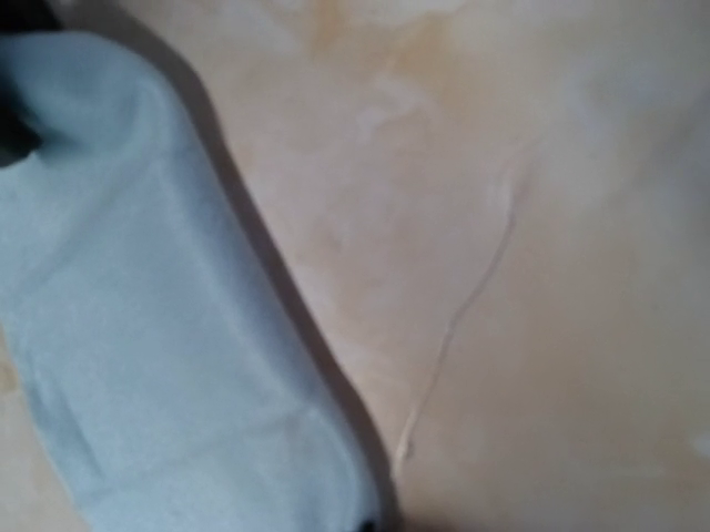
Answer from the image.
Let me know the depth of the surface at 681,315.
(A) 0.080m
(B) 0.160m
(C) 0.113m
(D) 0.056m
(A)
Could you estimate how far the surface at 688,212 is from the camera?
(A) 0.079m
(B) 0.128m
(A)
From the camera, how far is the surface at 575,49?
(A) 0.281m
(B) 0.187m
(C) 0.125m
(D) 0.084m
(D)
Give the depth of the surface at 404,180 relative to the camera.
(A) 0.092m
(B) 0.188m
(C) 0.045m
(A)
What's the depth of the surface at 669,184 in this frame?
(A) 0.114m
(B) 0.080m
(B)
Where along the depth axis is the surface at 624,394, counting from the camera?
(A) 0.083m
(B) 0.135m
(A)
Quick one: depth of the surface at 555,431?
(A) 0.050m
(B) 0.086m
(C) 0.146m
(D) 0.249m
(B)
